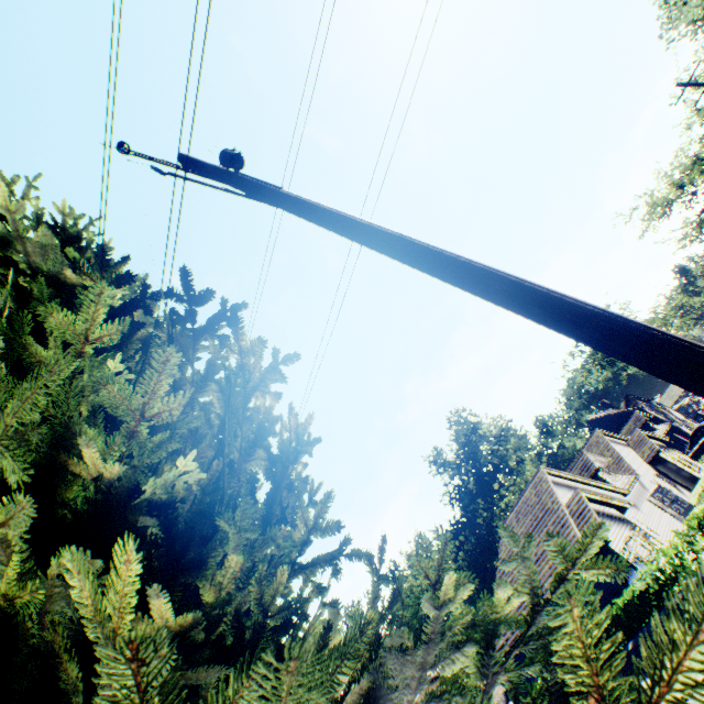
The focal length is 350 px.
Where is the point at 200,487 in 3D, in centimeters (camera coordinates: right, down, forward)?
(-99, 89, 230)

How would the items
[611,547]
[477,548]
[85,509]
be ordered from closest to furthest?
[85,509]
[611,547]
[477,548]

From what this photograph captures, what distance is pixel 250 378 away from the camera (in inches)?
121

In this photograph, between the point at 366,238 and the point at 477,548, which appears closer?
the point at 366,238

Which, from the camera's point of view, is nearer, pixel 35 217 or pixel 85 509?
pixel 85 509

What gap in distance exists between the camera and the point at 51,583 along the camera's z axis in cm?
109

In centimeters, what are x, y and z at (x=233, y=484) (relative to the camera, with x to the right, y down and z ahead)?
(-84, 94, 249)

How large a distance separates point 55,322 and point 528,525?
1054 inches

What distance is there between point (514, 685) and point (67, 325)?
2853 millimetres

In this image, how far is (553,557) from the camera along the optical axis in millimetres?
1673

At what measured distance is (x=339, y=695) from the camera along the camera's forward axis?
1.52 meters

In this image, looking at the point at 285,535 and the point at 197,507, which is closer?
the point at 197,507

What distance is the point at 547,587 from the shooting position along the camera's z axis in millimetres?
18938

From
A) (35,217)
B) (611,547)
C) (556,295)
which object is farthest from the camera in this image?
(611,547)

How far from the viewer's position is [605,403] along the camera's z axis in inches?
2365

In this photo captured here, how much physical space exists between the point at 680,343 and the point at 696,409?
87118mm

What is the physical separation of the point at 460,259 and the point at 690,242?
75.4m

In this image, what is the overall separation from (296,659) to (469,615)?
1.46m

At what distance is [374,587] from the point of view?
168cm

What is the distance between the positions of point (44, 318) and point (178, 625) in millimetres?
1864

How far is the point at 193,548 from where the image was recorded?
218 centimetres

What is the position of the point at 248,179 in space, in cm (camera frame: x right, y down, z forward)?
(-132, -219, 448)

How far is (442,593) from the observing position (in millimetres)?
1835
